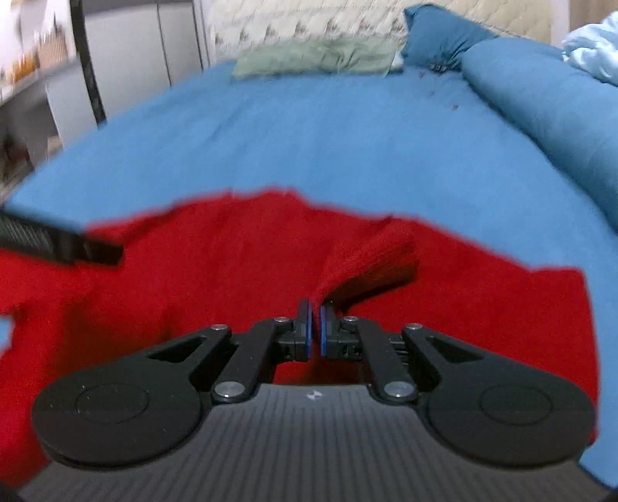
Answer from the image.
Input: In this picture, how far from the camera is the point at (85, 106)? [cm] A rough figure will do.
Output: 79 centimetres.
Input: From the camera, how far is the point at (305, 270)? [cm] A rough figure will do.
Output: 21 centimetres.
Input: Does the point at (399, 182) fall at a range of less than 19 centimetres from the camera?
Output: No.
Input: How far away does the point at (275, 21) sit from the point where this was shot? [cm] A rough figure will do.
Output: 110 centimetres.
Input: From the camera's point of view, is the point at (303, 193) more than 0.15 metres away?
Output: Yes.
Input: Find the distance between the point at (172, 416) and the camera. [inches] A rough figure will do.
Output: 2 inches.
